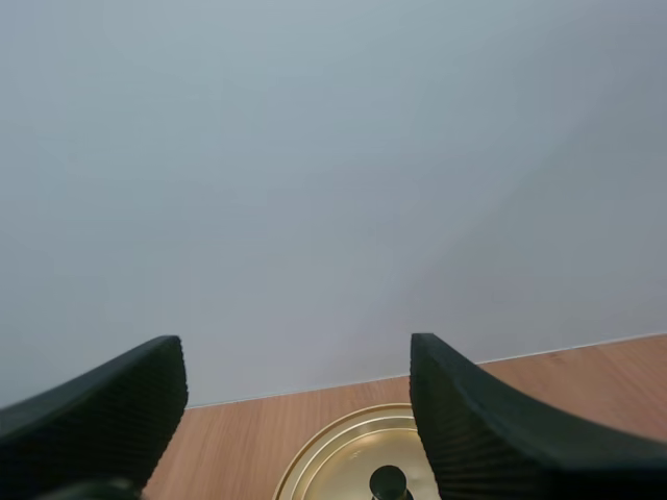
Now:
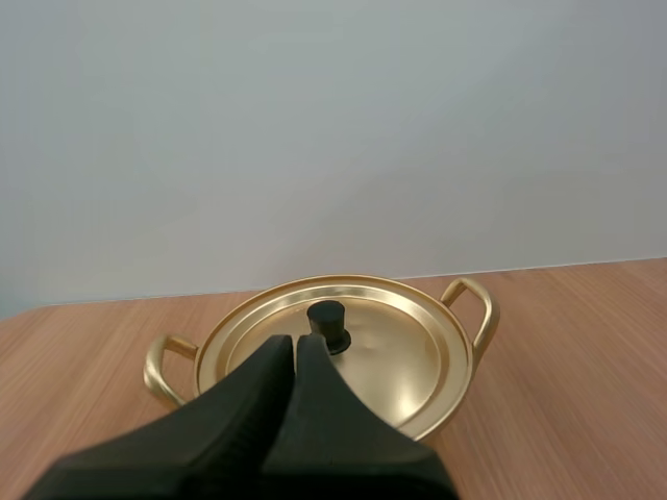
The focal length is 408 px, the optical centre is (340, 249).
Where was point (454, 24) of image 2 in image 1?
[482, 138]
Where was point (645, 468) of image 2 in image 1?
out of view
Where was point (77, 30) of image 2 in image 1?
[122, 191]
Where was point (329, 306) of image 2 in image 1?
[391, 474]
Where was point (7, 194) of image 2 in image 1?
[70, 331]
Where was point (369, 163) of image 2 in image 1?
[407, 270]
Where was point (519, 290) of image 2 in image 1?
[573, 378]
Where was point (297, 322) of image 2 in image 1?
[356, 469]
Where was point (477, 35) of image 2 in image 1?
[506, 145]
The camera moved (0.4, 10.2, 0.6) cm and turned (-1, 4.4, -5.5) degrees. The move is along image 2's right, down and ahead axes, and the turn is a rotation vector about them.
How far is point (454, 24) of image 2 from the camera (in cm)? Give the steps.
In image 1: (482, 138)
Lens distortion: small
With the camera's turn undone = (482, 138) rotated by (1, -4.4, 5.5) degrees = (458, 146)
Shift in y = 146 − 24 = 122 px
Pixels from centre = 146 − 249 = -103 px
Depth = (focal length × move down − pixels from centre × move ahead) ÷ shift = (408 × 10.2 − (-103) × 0.6) ÷ 122 = (4161.6 − (-61.8)) ÷ 122 = 4223.4 ÷ 122 = 34.6 cm
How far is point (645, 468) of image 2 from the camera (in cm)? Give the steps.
In image 1: out of view, so can't triangulate
Depth ≈ 24.0 cm
